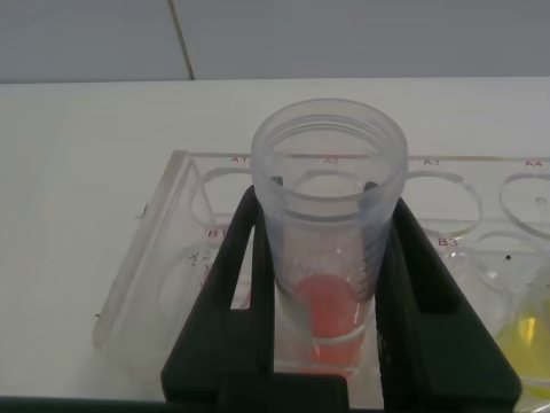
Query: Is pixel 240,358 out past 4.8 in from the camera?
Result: no
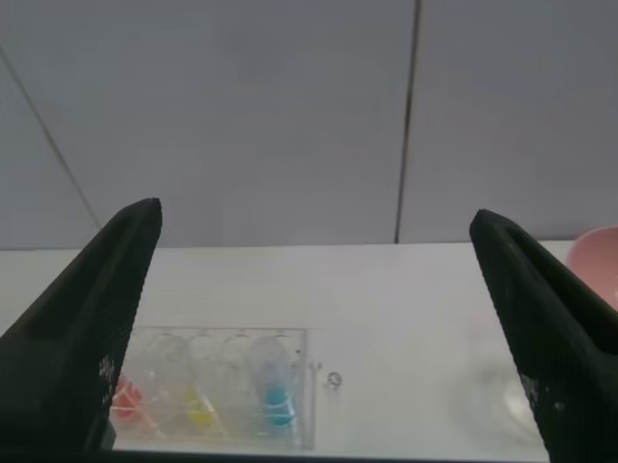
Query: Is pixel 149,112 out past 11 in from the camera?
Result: yes
